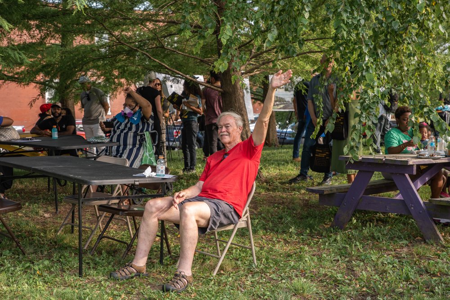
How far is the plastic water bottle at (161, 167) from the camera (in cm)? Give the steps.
Endpoints: (161, 155), (160, 176)
True size ≈ 17.2 cm
Size in pixels = √((161 - 160)² + (176 - 155)²) = 21 px
Focal length ≈ 500 px
Distance from the camera = focal length × true size / size in pixels = 500 × 17.2 / 21 = 409.5 cm
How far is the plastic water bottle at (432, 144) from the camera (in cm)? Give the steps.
Endpoints: (432, 135), (433, 156)
True size ≈ 21.8 cm
Size in pixels = √((433 - 432)² + (156 - 135)²) = 21 px
Distance from the camera = focal length × true size / size in pixels = 500 × 21.8 / 21 = 519.0 cm
